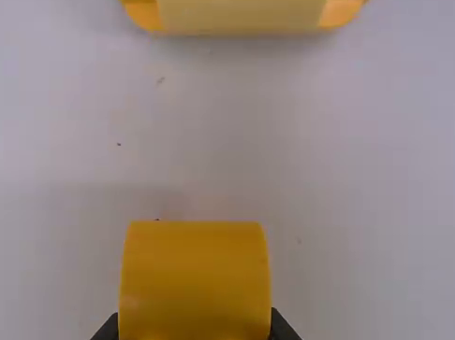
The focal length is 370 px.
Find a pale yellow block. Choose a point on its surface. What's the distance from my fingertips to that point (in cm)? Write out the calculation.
Where the fingertips would meet: at (193, 331), depth ≈ 9.5 cm
Pale yellow block: at (198, 1), depth ≈ 7.4 cm
Ahead = object depth − fingertip depth = 7.4 − 9.5 = -2.1 cm
Right of the fingertips ≈ 0.1 cm
Down from the fingertips ≈ -7.5 cm
Total distance = √(ahead² + right² + down²) = √((-2.1)² + 0.1² + (-7.5)²) = 7.8 cm
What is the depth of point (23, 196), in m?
0.120
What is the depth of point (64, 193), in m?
0.118
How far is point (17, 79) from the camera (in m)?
0.109
